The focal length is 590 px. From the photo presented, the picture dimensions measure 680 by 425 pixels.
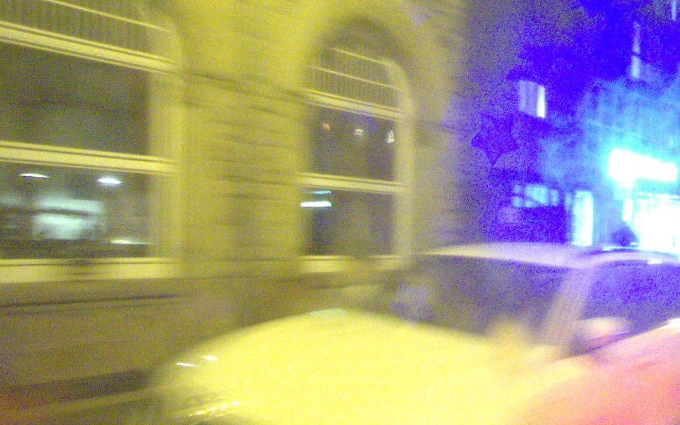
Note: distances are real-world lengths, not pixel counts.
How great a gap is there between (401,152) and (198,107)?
3117 mm

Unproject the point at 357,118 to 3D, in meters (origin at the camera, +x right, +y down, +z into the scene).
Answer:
(0.26, -1.37, 9.00)

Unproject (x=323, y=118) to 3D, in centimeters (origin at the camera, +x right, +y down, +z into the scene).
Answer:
(-28, -153, 1011)

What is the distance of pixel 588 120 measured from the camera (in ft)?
62.1

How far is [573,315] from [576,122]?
16.9m

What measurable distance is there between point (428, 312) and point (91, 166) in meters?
3.27

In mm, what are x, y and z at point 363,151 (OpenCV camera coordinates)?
(355, -881, 8982)

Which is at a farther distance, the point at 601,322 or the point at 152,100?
the point at 152,100

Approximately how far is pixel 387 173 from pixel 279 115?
2.26 meters

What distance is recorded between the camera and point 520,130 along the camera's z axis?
17783 millimetres

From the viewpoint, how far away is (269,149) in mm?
6106

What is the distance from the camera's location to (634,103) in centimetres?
2092

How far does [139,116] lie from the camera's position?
19.5ft

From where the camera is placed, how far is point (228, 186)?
5768mm

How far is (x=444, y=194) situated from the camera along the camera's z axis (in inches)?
311

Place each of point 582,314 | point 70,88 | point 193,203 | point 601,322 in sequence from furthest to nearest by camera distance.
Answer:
point 193,203, point 70,88, point 601,322, point 582,314

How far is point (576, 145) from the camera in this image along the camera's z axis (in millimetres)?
19371

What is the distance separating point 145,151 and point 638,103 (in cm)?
2035

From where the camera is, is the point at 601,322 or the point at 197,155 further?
the point at 197,155

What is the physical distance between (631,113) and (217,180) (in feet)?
62.3

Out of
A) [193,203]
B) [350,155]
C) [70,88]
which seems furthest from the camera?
[350,155]

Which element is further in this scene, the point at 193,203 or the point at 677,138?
the point at 677,138

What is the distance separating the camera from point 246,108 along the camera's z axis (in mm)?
5843
